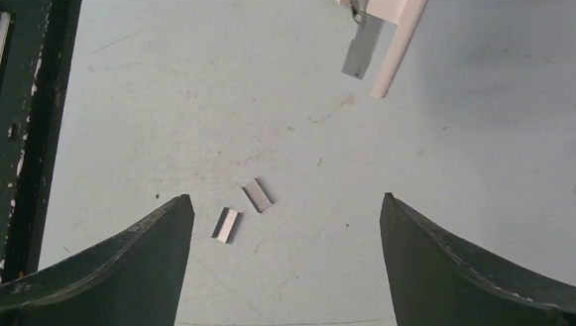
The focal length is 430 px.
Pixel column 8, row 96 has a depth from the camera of 41.6 cm.
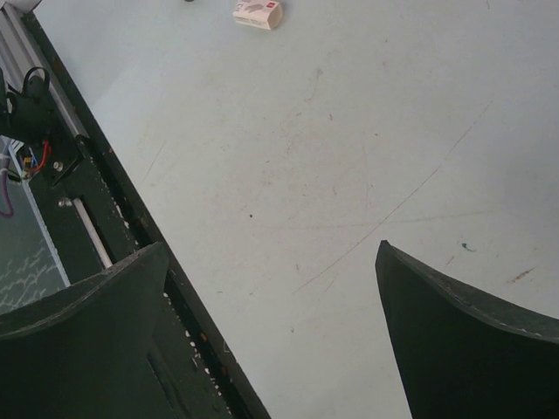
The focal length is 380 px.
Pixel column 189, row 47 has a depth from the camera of 49.9 cm.
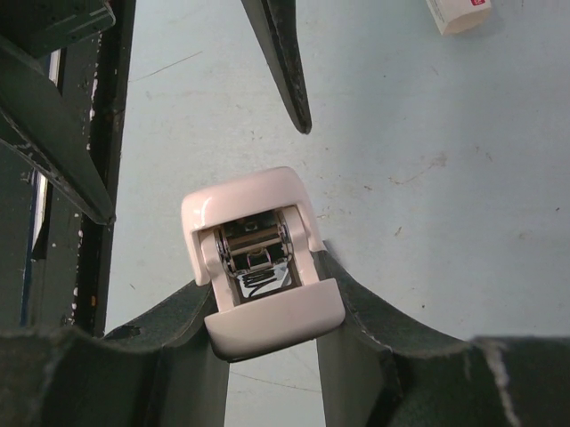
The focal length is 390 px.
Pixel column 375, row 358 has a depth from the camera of 5.8 cm.
